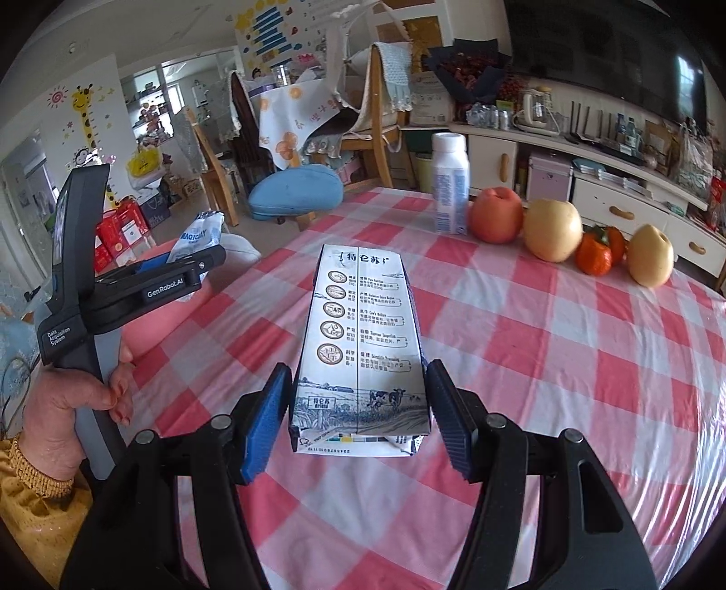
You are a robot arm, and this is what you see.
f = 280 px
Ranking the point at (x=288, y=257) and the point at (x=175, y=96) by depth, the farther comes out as the point at (x=175, y=96).
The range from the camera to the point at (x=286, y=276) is 34.4 centimeters.
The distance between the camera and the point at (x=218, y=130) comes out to 122.3 centimeters.
